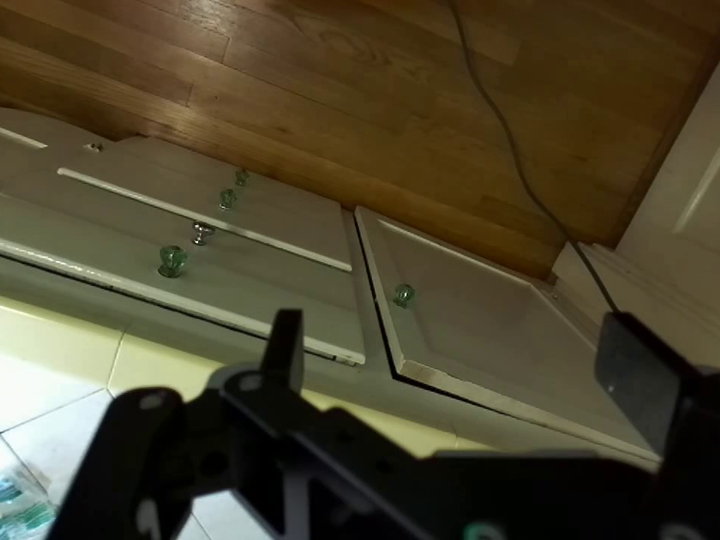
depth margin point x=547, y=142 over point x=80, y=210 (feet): 2.1
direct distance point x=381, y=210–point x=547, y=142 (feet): 1.4
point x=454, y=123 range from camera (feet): 4.2
